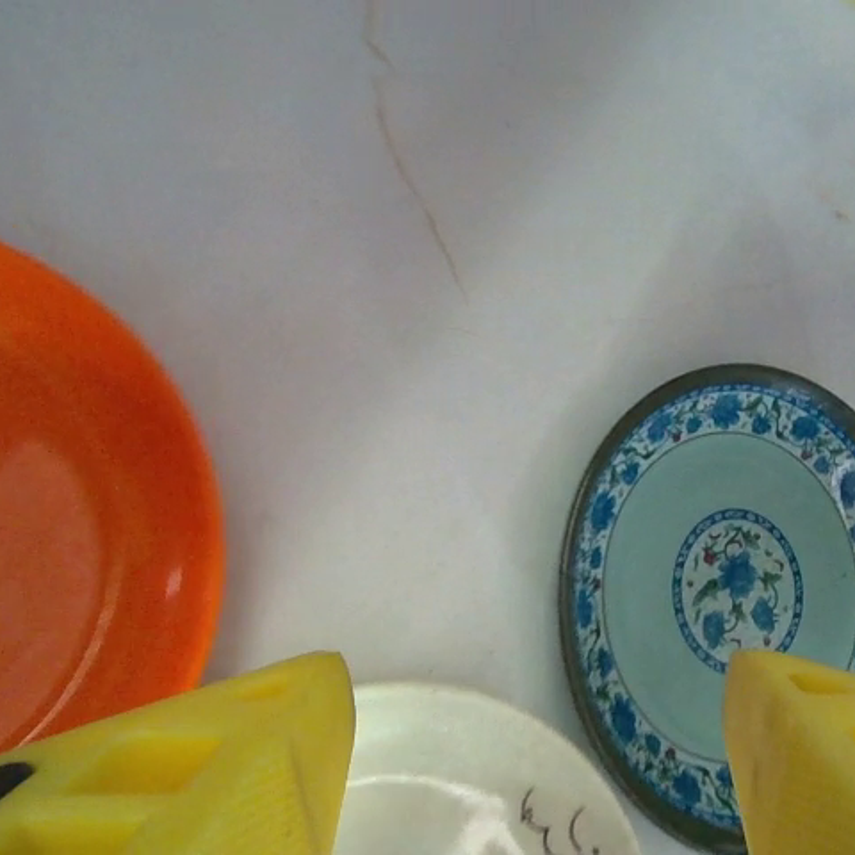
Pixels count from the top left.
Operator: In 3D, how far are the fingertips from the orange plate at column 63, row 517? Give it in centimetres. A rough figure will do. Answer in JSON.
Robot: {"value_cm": 13}
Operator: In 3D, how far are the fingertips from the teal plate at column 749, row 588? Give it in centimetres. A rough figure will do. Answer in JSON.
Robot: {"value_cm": 16}
